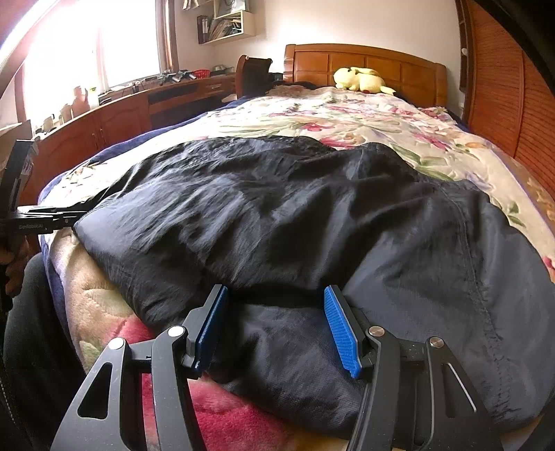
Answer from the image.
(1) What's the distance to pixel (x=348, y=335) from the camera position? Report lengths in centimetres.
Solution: around 7.7 cm
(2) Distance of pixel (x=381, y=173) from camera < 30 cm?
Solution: yes
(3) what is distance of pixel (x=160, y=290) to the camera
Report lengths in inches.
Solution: around 4.6 in
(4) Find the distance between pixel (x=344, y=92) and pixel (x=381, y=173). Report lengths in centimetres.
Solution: around 131.8 cm
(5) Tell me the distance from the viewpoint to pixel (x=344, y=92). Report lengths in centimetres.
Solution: around 113.3 cm
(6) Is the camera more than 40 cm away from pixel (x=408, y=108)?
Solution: yes
